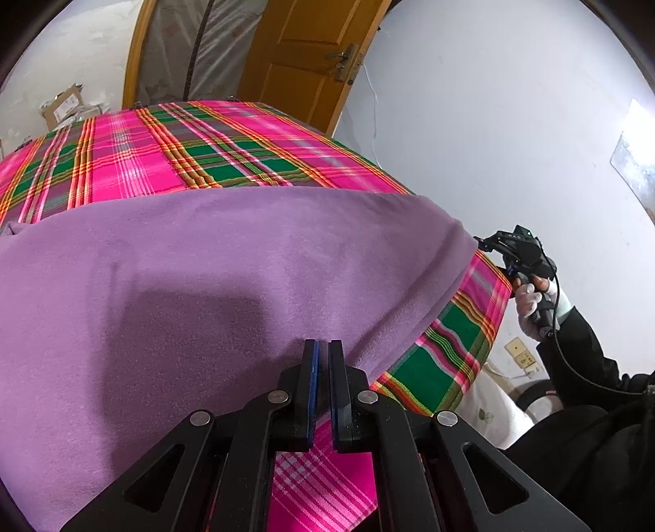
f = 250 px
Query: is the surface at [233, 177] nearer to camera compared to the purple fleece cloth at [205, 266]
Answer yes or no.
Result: No
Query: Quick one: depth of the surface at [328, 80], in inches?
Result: Its depth is about 33.0 in.
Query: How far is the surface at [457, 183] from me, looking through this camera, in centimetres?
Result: Approximately 85.3 cm.
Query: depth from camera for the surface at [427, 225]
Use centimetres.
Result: 28.0 cm, roughly.
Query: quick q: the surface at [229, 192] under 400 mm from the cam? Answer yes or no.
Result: Yes
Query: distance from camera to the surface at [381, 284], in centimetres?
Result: 19.0 cm, roughly.
